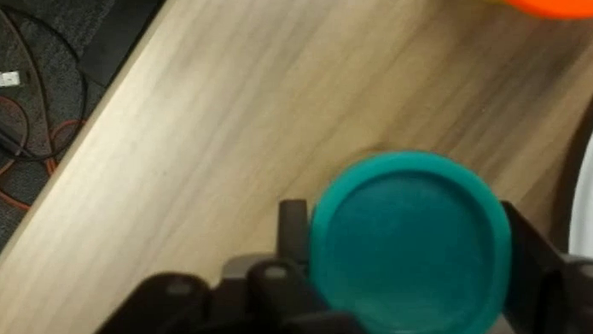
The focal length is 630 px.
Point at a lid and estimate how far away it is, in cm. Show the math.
Location: (410, 232)
Edge pixels: (336, 179), (492, 321)
Size in pixels = √((492 - 336)² + (321 - 179)²) = 211 px
True size ≈ 5.0 cm
Distance from the camera = focal length · true size / size in pixels = 630 · 5.0 / 211 = 14.9 cm
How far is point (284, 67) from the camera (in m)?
0.199
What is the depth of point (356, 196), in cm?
15.4
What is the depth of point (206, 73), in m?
0.201
